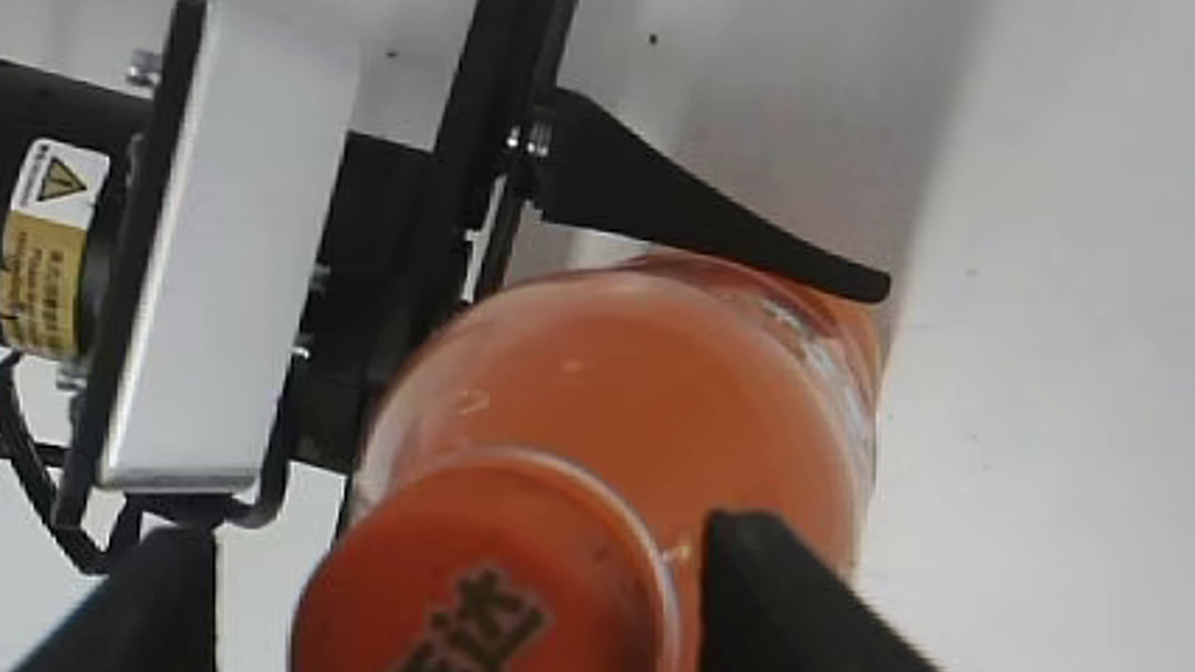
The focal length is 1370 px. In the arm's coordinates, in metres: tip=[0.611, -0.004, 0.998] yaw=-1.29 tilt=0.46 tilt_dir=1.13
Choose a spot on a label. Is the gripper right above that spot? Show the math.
Label: at (60, 180)
Going straight down, the gripper lands at: (459, 631)
Offset right in the image ≈ -0.146 m
Offset up in the image ≈ 0.038 m
Image right, in the arm's axes = (cos(yaw), sin(yaw)) = (cos(-1.29), sin(-1.29)) = (0.277, -0.961)
Image up, in the arm's axes = (-sin(yaw), cos(yaw)) = (0.961, 0.277)
Move = offset right × image right + offset up × image up = -0.146 × (0.277, -0.961) + 0.038 × (0.961, 0.277) = (-0.004, 0.151) m
Goal = tip + move = (0.611, -0.004) + (-0.004, 0.151) = (0.607, 0.147) m
Length of the move = √((-0.004)² + 0.151²) = 0.151 m
Lined up (within 0.02 m)? 0.151 ≥ 0.02, so no
